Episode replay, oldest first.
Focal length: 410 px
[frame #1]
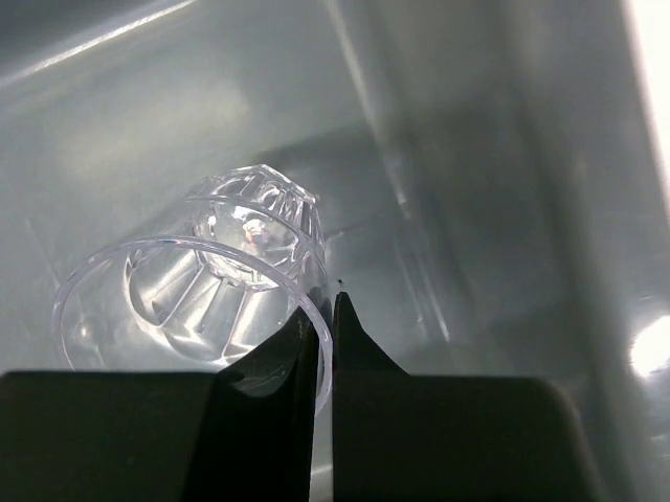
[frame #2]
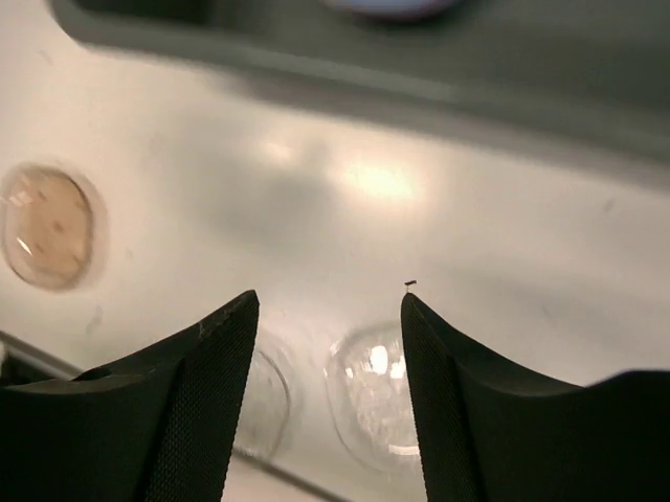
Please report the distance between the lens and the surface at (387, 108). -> The surface at (387, 108) sits about 0.362m away.
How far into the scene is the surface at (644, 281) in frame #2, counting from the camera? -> The surface at (644, 281) in frame #2 sits about 0.316m away.
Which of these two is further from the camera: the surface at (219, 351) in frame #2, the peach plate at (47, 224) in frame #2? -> The peach plate at (47, 224) in frame #2.
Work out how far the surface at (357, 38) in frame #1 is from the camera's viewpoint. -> Roughly 0.222m from the viewpoint.
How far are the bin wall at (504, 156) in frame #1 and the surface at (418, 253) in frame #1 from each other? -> About 0.074m apart.
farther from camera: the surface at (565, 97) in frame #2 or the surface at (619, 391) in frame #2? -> The surface at (565, 97) in frame #2 is more distant.
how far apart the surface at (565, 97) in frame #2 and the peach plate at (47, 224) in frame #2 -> Just about 0.572m.
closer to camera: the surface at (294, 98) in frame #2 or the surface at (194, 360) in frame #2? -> Looks like the surface at (194, 360) in frame #2.
